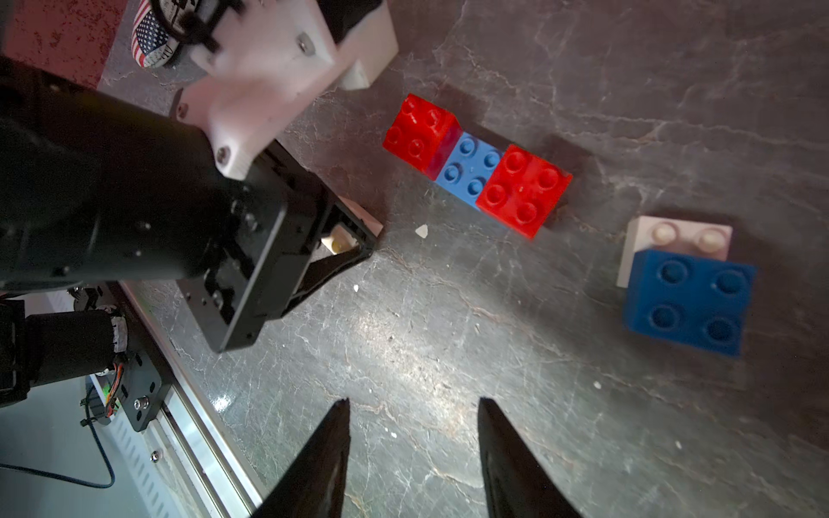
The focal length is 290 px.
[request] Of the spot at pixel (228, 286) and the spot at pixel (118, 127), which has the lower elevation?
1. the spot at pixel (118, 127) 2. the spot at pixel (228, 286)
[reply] 2. the spot at pixel (228, 286)
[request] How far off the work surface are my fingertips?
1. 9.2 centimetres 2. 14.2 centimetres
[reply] 1. 9.2 centimetres
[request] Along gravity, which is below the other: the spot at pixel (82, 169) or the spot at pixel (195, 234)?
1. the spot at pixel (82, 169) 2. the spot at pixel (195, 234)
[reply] 2. the spot at pixel (195, 234)
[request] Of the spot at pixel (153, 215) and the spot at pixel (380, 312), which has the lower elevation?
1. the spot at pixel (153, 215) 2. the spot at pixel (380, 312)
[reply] 2. the spot at pixel (380, 312)
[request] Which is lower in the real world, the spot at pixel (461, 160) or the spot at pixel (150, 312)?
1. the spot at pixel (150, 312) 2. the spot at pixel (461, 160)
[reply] 1. the spot at pixel (150, 312)
